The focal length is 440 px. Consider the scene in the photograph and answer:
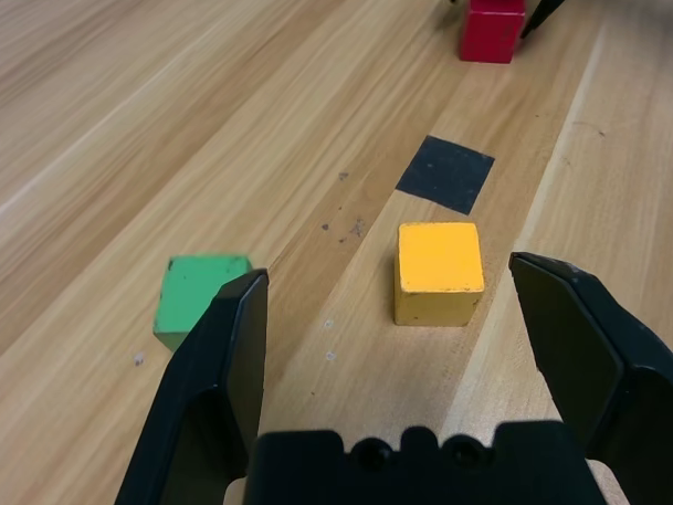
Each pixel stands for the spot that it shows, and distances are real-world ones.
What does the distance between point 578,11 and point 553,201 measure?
8.59 inches

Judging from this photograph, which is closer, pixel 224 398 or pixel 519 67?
pixel 224 398

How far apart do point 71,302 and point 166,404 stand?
218 mm

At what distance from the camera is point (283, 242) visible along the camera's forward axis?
269 millimetres

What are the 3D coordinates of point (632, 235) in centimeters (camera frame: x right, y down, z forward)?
(17.7, -1.0, 25.8)

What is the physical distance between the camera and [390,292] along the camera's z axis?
0.247 meters

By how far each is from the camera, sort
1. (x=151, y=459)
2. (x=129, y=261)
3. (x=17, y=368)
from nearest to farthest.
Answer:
(x=151, y=459)
(x=17, y=368)
(x=129, y=261)

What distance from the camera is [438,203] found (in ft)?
0.919

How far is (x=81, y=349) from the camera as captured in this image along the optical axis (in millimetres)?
234

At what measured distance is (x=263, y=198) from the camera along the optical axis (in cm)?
28.9

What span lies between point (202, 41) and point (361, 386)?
327mm

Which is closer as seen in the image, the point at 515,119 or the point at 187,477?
the point at 187,477

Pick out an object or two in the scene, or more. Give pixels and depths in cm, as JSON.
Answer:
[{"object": "yellow block", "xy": [439, 270], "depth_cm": 20.9}]

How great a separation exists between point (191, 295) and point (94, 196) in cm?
14.2

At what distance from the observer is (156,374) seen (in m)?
0.223

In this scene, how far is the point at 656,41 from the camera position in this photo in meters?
0.354

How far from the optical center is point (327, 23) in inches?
15.33

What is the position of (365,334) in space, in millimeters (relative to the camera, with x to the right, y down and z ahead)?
(15, 44, 233)
